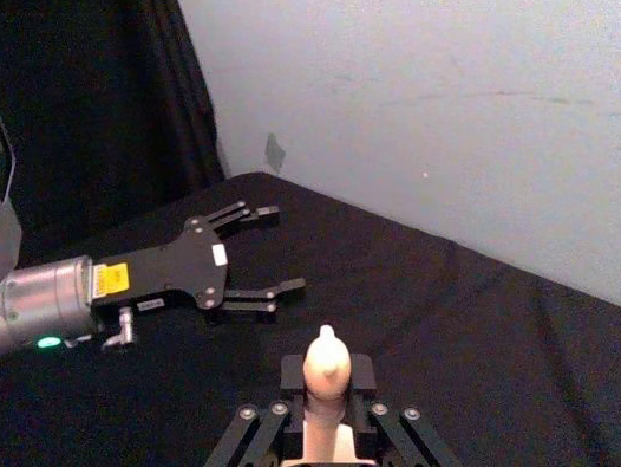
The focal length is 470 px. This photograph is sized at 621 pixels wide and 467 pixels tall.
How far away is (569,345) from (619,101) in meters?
0.193

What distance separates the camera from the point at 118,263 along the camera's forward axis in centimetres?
33.8

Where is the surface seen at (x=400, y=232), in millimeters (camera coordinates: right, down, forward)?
(112, -2, 580)

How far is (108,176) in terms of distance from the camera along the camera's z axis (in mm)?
895

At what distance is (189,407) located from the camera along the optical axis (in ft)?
1.294

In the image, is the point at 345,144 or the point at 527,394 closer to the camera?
the point at 527,394

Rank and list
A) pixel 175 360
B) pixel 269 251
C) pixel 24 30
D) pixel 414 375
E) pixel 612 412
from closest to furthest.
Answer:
pixel 612 412 → pixel 414 375 → pixel 175 360 → pixel 269 251 → pixel 24 30

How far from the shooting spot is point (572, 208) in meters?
0.413

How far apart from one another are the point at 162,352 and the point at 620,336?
407 mm

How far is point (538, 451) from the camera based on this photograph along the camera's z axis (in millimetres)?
308

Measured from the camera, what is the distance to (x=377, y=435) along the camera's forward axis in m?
0.131

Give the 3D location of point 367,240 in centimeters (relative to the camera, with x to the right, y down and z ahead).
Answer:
(7.1, 0.8, 57.9)

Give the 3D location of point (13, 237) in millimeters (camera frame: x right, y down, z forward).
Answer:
(-178, 2, 274)

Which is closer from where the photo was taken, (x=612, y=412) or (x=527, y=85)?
(x=612, y=412)

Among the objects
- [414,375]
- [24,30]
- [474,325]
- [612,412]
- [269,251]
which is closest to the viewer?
[612,412]

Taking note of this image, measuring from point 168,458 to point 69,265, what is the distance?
16.3 centimetres

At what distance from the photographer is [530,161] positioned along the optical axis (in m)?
0.424

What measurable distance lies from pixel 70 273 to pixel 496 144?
0.384 meters

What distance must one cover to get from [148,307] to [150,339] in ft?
0.565

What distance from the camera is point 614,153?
0.364 meters

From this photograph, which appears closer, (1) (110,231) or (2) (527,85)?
(2) (527,85)

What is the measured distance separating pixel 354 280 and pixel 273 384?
157mm

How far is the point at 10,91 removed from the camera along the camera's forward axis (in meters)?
0.757
